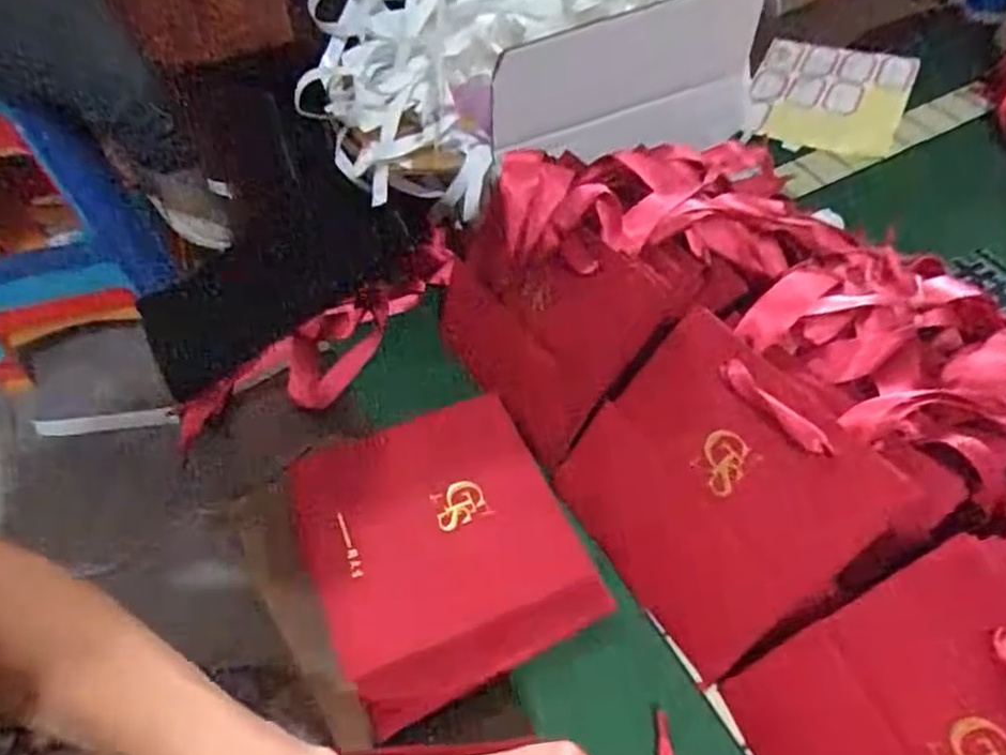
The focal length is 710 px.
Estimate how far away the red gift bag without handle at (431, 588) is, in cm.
40.5
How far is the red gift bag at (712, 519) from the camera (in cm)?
36.8
